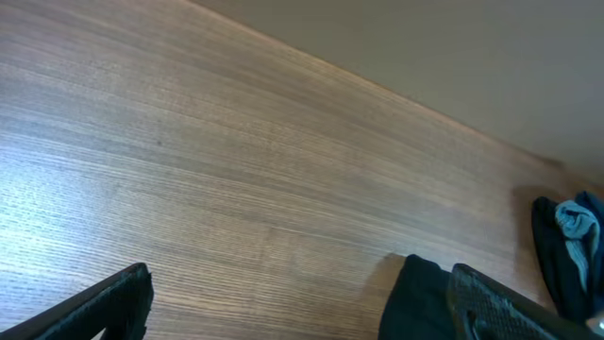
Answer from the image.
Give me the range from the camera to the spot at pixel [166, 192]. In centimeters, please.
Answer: 32.6
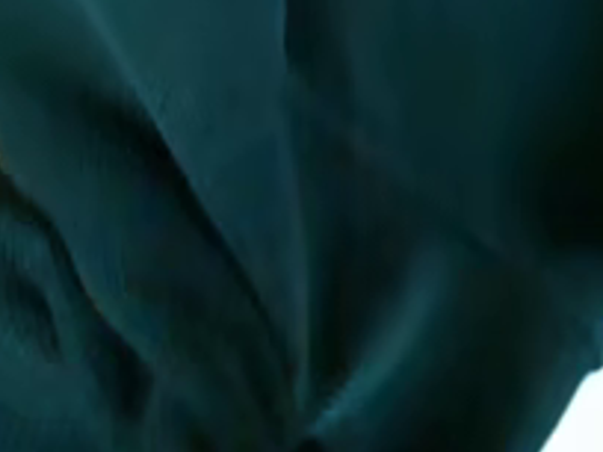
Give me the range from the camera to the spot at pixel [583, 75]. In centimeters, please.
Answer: 27.0
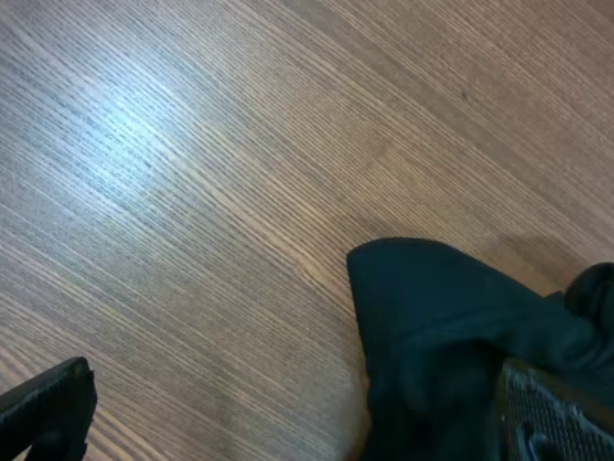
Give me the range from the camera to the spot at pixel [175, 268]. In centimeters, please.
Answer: 22.9
